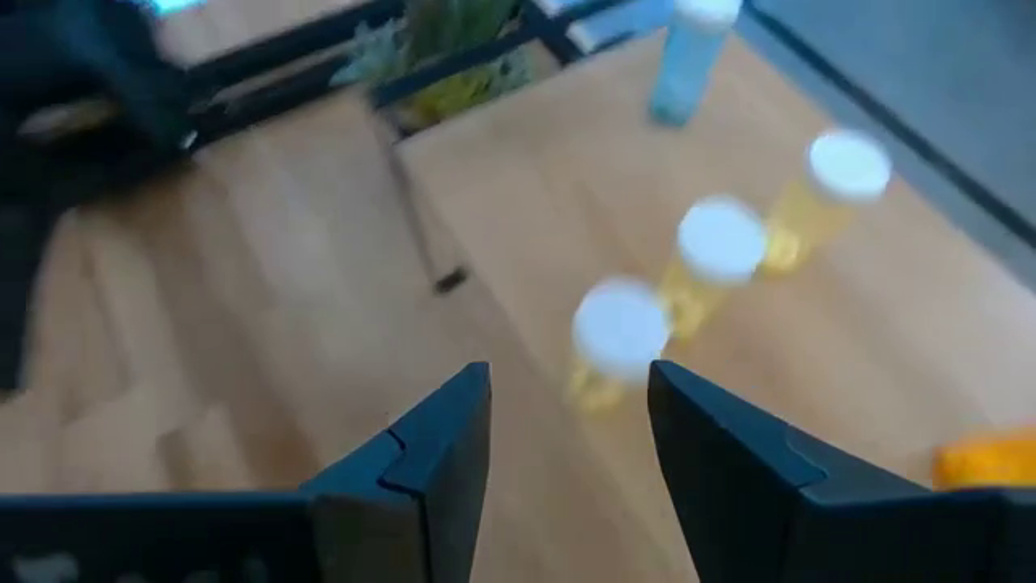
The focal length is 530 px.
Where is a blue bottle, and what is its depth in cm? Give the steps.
Location: (674, 106)
Edges: (662, 52), (712, 65)
Apparent size = sqrt((712 - 662)^2 + (65 - 52)^2) = 52 px
Real size: about 2.2 cm
Depth = focal length * real size / apparent size = 530 * 2.2 / 52 = 22.4 cm
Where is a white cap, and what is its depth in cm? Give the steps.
Location: (620, 323)
Edges: (579, 306), (663, 348)
Apparent size = sqrt((663 - 579)^2 + (348 - 306)^2) = 94 px
Real size: about 2.5 cm
Depth = focal length * real size / apparent size = 530 * 2.5 / 94 = 14.1 cm
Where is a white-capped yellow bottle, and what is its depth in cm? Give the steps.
Location: (721, 232)
Edges: (677, 236), (730, 289)
Apparent size = sqrt((730 - 677)^2 + (289 - 236)^2) = 75 px
Real size: about 2.2 cm
Depth = focal length * real size / apparent size = 530 * 2.2 / 75 = 15.5 cm
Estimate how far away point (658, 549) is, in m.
0.175
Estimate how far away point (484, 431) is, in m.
0.092
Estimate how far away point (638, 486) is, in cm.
18.4
